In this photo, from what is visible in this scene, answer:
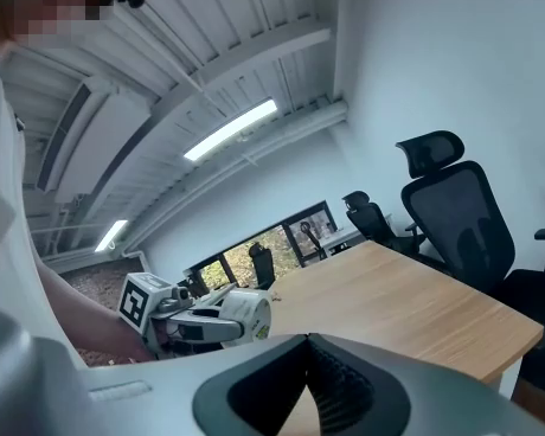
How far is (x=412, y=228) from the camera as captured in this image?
1.380 metres

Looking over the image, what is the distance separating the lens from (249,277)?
3.718 metres

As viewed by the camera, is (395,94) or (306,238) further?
(306,238)

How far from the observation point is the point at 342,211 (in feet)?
9.997

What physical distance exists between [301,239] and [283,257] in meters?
0.508

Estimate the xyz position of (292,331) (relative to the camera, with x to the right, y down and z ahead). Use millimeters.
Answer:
(51, 352, 488)

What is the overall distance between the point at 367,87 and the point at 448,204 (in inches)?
66.03

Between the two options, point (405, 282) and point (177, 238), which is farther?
point (177, 238)

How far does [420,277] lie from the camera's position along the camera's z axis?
0.392 m

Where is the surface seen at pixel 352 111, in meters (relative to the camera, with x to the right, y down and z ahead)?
(1.028, -1.502, 2.184)

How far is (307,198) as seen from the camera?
321.5cm

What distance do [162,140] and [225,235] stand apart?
203.1 centimetres

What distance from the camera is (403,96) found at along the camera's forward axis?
1.077m

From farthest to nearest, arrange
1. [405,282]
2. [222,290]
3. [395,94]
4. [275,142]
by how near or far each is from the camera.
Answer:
1. [275,142]
2. [222,290]
3. [395,94]
4. [405,282]

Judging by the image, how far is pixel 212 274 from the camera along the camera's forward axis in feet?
12.900

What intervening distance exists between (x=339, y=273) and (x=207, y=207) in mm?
3403

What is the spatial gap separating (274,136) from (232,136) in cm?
85.6

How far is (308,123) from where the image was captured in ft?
8.039

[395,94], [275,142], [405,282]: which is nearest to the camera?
[405,282]

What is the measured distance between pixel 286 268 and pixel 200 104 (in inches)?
119.64

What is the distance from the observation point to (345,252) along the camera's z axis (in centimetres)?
113.4

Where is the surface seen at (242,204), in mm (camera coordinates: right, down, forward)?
(-586, -267, 3541)

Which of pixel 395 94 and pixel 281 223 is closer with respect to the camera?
pixel 395 94
